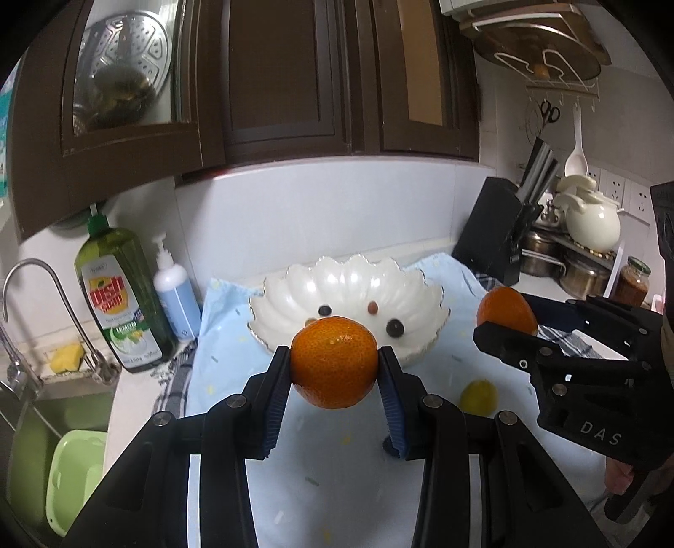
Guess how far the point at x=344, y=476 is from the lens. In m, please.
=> 0.205 m
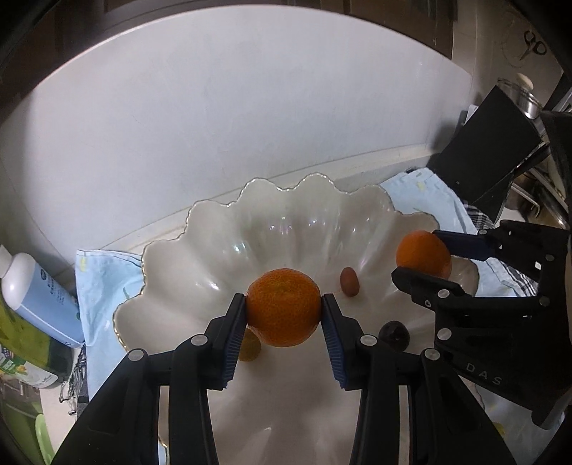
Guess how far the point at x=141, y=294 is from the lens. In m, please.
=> 0.144 m
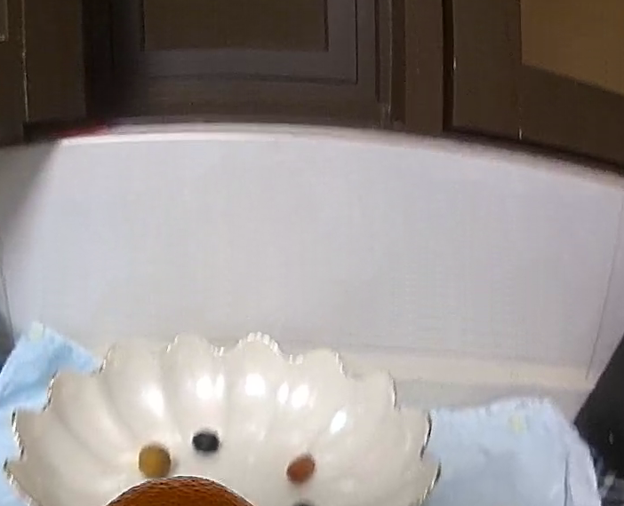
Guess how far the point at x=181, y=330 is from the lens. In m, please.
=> 0.489 m
